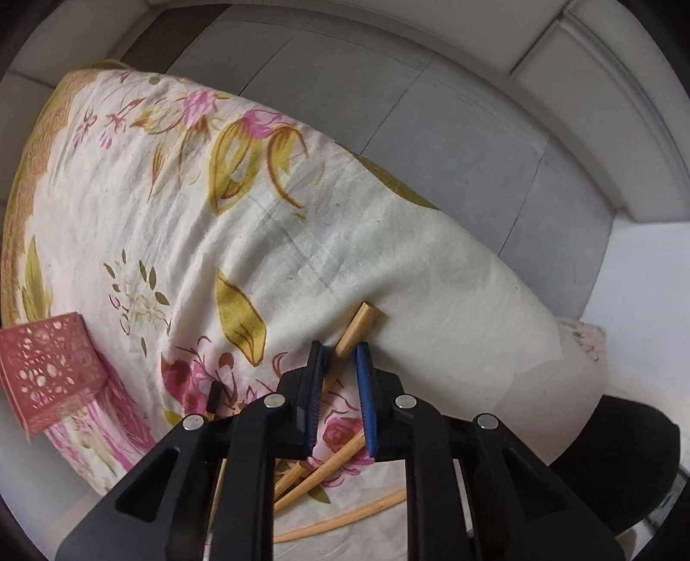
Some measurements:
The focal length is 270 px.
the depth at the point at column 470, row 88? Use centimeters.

Depth: 36.8 centimeters.

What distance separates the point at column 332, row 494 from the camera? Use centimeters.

That's 13.0 centimeters.

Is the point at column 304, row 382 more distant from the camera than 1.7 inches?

Yes

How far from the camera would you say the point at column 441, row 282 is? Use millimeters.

Estimated at 108 millimeters.

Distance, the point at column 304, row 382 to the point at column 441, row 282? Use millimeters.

About 69 millimeters, straight-line.

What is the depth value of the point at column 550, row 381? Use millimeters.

105 millimeters or so.

